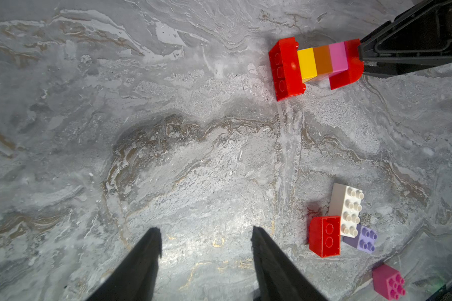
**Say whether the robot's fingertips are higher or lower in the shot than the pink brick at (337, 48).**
lower

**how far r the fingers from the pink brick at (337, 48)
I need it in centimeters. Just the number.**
24.7

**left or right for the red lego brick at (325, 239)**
right

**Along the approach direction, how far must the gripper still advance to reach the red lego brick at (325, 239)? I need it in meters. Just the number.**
0.081

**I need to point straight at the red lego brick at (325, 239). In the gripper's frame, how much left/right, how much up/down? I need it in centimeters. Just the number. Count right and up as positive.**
[15.6, -11.8]

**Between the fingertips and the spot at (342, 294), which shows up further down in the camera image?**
the spot at (342, 294)

